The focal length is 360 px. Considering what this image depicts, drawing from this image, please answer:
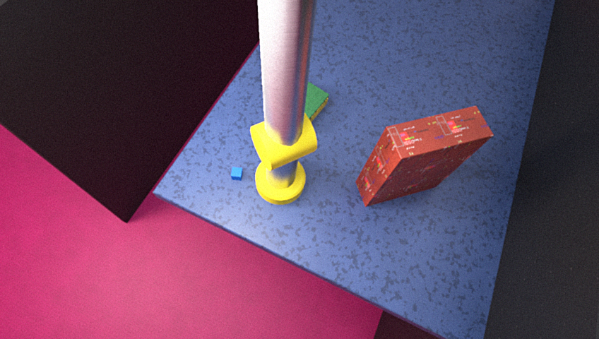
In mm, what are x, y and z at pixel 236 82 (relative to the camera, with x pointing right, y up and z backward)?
(-145, 202, -829)

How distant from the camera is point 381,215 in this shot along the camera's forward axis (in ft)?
2.35

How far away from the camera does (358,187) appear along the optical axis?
2.406ft

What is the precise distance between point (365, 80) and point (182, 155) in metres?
0.46

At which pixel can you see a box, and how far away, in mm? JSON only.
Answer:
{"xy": [421, 154], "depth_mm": 535}

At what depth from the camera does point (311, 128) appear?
21.46 inches

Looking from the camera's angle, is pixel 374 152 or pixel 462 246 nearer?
pixel 374 152

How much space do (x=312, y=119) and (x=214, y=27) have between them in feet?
2.66

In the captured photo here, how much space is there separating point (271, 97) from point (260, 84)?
1.337ft

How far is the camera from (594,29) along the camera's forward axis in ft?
2.44

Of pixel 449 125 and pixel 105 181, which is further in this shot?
pixel 105 181

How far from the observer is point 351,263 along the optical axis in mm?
672

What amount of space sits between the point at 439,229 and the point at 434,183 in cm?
9.2

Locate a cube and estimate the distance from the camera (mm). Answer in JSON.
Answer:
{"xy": [236, 174], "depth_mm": 709}

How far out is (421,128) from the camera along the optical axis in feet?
1.81

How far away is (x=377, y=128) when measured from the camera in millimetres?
805

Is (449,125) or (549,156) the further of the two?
(549,156)

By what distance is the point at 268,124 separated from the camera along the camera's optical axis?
50.3 centimetres

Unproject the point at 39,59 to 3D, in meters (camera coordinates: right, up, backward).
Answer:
(-0.552, 0.233, -0.759)
